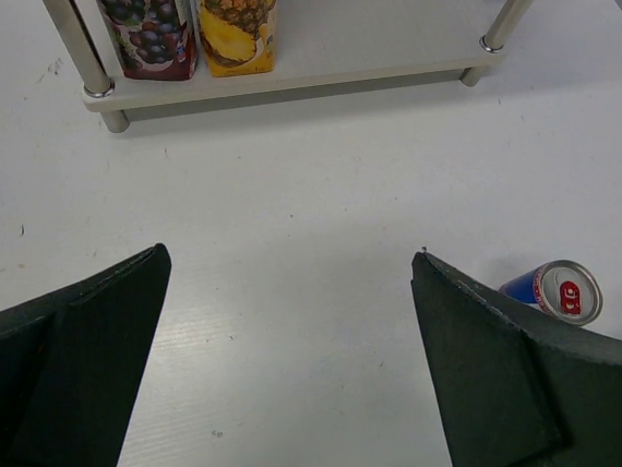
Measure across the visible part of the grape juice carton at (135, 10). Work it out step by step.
Actual size ~ 7.5 cm
Edge pixels: (103, 17), (189, 0)
Size in the image = sqrt((189 - 103)**2 + (17 - 0)**2) = 88 px
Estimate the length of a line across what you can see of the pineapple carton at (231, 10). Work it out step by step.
Actual size ~ 7.0 cm
Edge pixels: (199, 10), (275, 10)
Size in the image = 275 - 199 = 76 px
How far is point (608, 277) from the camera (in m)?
0.480
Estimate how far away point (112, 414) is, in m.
0.108
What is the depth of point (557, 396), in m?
0.064
